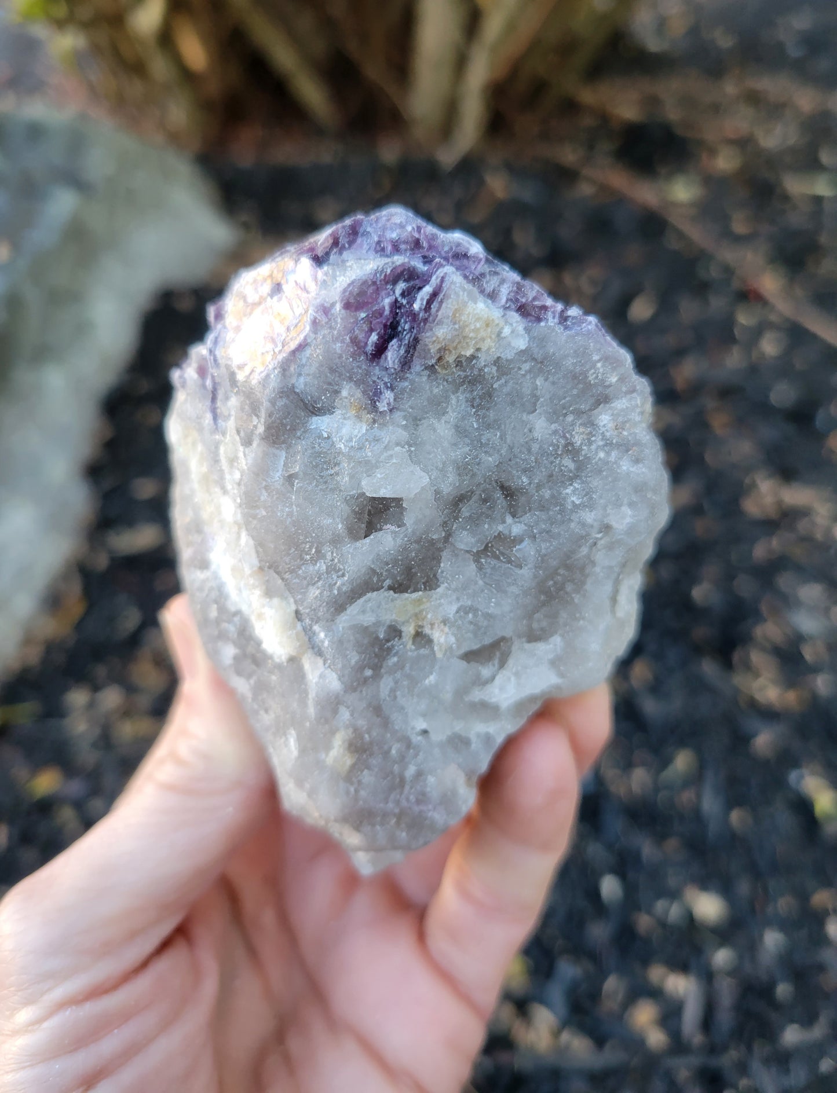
**Question:** What's the minimum gripper opening that fits around the mineral specimen at 408,513? Reply in plain English.
**Answer:** Measured across, the mineral specimen at 408,513 comes to 76 mm.

